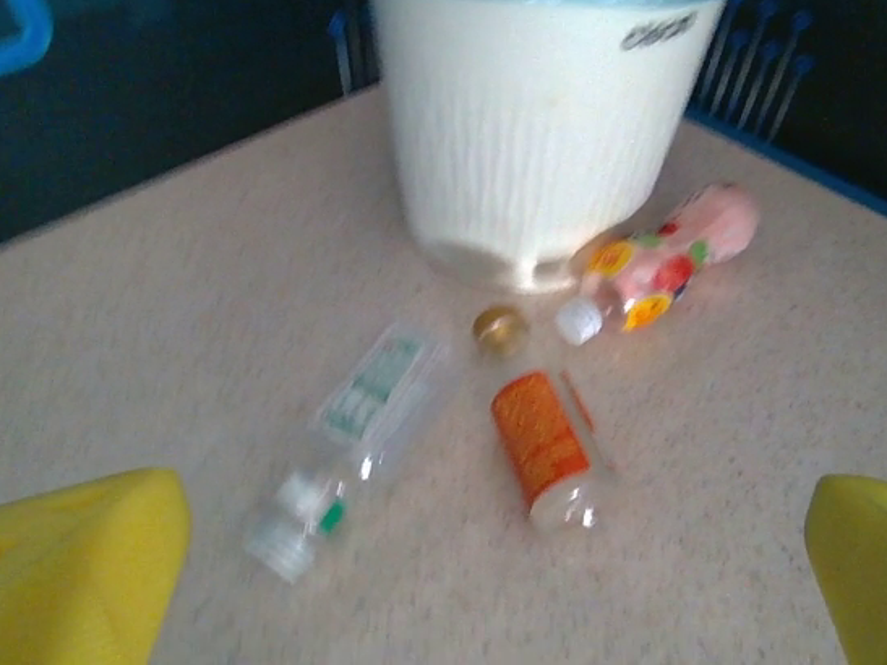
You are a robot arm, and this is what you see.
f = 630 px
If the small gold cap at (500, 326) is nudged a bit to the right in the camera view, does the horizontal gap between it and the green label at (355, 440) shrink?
no

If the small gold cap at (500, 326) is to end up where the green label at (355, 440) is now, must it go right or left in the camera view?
left

